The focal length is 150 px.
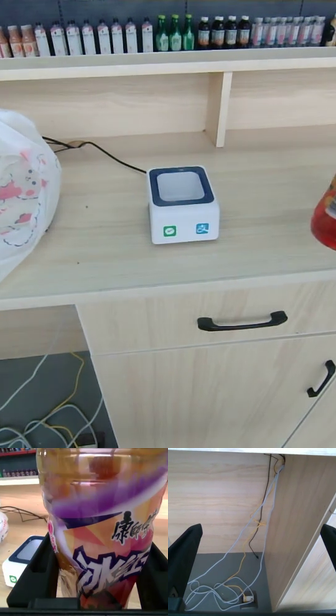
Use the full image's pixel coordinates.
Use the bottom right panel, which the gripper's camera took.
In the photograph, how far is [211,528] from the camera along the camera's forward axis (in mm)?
1068

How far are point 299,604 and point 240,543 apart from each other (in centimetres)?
57.9

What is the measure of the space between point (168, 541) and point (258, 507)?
0.67 m

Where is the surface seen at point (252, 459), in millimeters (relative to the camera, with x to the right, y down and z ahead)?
(3, -349, 763)

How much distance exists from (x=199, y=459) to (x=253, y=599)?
88.4 cm

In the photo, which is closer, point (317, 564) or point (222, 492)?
point (317, 564)

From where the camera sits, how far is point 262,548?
124.5cm

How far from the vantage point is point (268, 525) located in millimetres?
1067

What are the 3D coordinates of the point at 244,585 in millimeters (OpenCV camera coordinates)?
(-51, 375, 1095)

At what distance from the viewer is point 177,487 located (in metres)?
0.85

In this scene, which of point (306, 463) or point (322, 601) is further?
point (322, 601)

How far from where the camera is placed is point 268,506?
0.95 meters

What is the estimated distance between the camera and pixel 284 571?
73.2cm

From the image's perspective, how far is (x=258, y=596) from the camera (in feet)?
3.47

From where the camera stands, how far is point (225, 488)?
34.14 inches

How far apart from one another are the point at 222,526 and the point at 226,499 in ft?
0.72

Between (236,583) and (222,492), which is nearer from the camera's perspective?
(222,492)

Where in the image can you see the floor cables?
(228,587)
